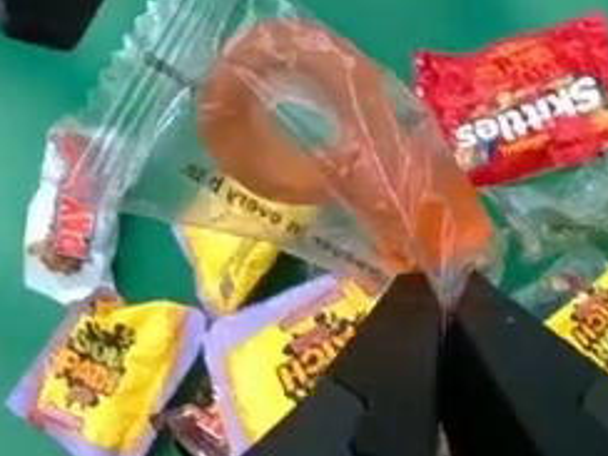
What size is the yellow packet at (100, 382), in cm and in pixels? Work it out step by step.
Physical size ≈ 6.2 cm
Opposite edges: (67, 447), (140, 305)
Apparent size = √((140 − 67)² + (447 − 305)²) = 160 px
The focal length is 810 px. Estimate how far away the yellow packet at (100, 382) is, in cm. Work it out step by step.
Distance from the camera = focal length × physical size ÷ apparent size = 810 × 6.2 ÷ 160 = 31.4 cm
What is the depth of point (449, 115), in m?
0.333
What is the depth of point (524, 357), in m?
0.079
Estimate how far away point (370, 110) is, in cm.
11.2
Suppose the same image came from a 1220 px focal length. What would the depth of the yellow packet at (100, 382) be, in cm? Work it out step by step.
Distance from the camera = focal length × physical size ÷ apparent size = 1220 × 6.2 ÷ 160 = 47.3 cm
